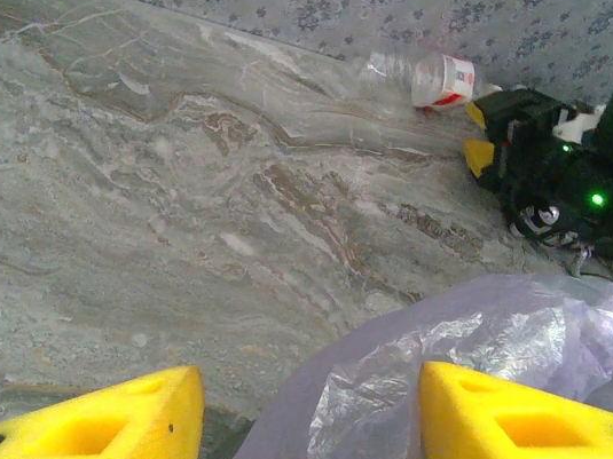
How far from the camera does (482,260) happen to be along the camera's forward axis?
0.526 meters

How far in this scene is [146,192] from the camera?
38.2 centimetres

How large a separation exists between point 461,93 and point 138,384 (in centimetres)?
54.0

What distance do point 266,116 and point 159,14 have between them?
15.5 cm

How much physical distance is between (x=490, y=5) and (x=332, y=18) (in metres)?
0.188

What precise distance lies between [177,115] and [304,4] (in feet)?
0.668

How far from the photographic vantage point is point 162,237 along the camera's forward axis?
1.225 ft

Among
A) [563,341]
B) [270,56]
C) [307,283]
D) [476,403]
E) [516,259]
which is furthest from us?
[516,259]

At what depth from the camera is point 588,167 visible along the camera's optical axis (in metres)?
0.401

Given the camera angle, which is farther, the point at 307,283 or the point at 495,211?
the point at 495,211

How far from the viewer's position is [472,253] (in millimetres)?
523

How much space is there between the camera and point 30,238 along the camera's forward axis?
1.082 ft

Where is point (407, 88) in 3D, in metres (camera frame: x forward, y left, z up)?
(0.591, -0.133, 0.186)

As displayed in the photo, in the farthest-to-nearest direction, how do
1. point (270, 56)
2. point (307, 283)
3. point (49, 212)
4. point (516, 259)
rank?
1. point (516, 259)
2. point (270, 56)
3. point (307, 283)
4. point (49, 212)

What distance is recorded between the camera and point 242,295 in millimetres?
384

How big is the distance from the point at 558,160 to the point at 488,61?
24.2 cm

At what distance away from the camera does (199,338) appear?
1.166ft

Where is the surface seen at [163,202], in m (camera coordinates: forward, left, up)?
(0.386, 0.123, 0.024)

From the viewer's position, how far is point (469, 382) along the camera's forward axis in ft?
0.262

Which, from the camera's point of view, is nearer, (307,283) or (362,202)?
(307,283)

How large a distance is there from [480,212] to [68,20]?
1.627 ft

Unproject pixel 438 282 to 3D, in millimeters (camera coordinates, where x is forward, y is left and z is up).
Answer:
(484, -141, -56)
